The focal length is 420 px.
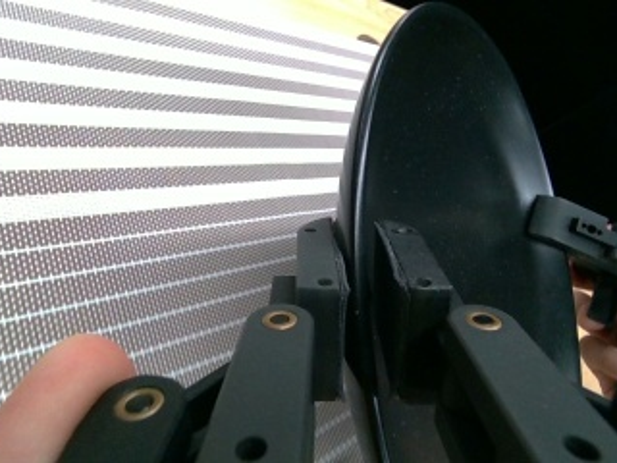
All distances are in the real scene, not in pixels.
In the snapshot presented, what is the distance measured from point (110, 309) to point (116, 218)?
41mm

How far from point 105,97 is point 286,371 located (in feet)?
0.661

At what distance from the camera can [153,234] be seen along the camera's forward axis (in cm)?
19.8

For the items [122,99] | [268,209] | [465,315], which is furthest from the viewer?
[268,209]

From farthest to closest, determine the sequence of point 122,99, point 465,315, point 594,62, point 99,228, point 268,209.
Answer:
point 594,62 > point 268,209 > point 122,99 > point 99,228 > point 465,315

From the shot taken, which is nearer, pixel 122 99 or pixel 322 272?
pixel 322 272

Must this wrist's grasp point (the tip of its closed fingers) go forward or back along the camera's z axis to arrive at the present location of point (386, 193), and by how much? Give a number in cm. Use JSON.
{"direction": "forward", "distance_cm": 3.2}

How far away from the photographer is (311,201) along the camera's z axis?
26.9cm

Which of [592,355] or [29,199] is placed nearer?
[29,199]

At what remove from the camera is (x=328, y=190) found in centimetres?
28.3

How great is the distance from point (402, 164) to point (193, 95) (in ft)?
0.472

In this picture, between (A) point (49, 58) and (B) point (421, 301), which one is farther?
(A) point (49, 58)

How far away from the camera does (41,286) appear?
6.44 inches

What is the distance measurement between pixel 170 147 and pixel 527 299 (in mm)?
201

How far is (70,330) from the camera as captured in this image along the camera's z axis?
16.4 centimetres

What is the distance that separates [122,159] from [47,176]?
0.111ft

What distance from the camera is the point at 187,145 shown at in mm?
228

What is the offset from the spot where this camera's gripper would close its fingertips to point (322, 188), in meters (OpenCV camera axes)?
(-0.002, -0.036, 0.166)

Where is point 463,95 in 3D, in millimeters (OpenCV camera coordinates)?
(71, -62, 188)

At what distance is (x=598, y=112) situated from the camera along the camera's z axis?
102.6 cm

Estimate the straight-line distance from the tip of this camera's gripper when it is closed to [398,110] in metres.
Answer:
0.075

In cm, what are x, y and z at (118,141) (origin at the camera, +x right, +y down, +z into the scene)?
(-9.3, -4.4, 20.6)

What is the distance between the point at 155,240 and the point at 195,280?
0.027 metres

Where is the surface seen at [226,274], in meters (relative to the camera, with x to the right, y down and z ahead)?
(-0.041, 0.022, 0.213)

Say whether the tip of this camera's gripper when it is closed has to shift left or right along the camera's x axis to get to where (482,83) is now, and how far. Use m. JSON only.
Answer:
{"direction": "right", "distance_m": 0.069}

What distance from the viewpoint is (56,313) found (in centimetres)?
16.3

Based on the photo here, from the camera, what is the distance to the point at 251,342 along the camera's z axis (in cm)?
6.4
